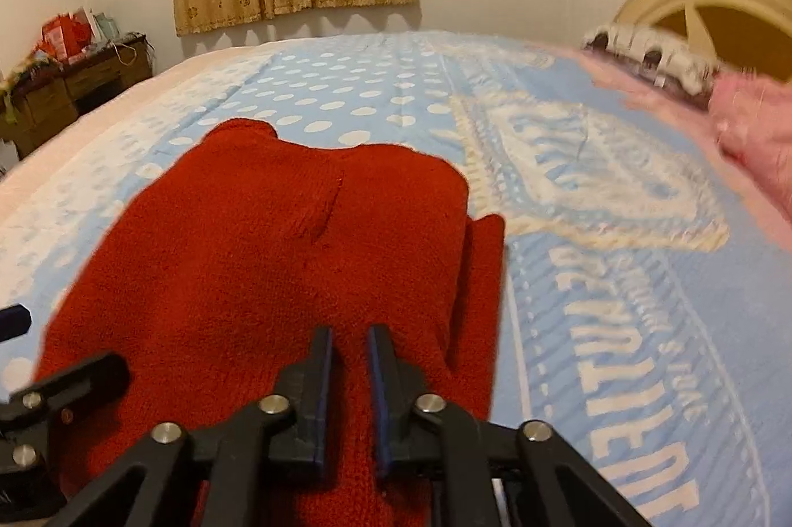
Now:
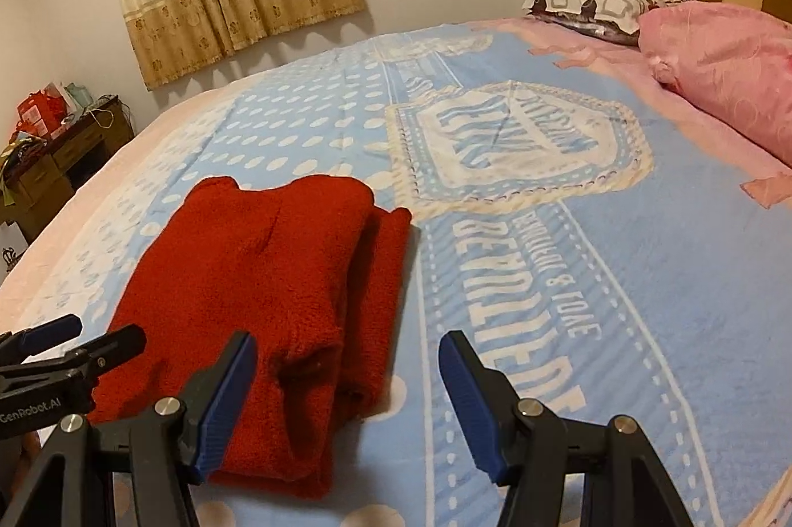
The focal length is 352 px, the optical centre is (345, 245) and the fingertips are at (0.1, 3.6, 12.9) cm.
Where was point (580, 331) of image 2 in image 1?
[694, 414]
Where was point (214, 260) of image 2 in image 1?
[241, 219]
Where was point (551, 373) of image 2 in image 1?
[665, 461]
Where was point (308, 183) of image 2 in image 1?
[381, 152]
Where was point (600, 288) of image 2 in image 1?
[705, 364]
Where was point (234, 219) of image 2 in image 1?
[273, 174]
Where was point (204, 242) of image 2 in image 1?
[226, 195]
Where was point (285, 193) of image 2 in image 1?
[348, 157]
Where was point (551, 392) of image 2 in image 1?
[664, 485]
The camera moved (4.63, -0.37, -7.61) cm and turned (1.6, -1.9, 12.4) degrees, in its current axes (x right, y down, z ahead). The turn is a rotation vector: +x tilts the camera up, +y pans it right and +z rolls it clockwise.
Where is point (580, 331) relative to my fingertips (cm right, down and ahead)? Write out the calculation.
In image 1: (694, 414)
Lens distortion: too large to triangulate
Depth by eye ≈ 15.3 cm
Right of the camera ≈ 12.5 cm
Down from the camera ≈ 4.6 cm
Offset = (right, down, depth) - fingertips = (12.5, 4.6, 15.3) - (0.1, 3.6, 12.9) = (12.4, 1.0, 2.4) cm
Between the fingers? no
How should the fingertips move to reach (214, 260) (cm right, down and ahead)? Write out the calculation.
In image 1: (241, 219)
Lens distortion: too large to triangulate
Depth by eye ≈ 23.1 cm
Right of the camera ≈ -9.1 cm
Down from the camera ≈ 1.1 cm
Offset = (right, down, depth) - fingertips = (-9.1, 1.1, 23.1) - (0.1, 3.6, 12.9) = (-9.2, -2.5, 10.2) cm
Between the fingers? no
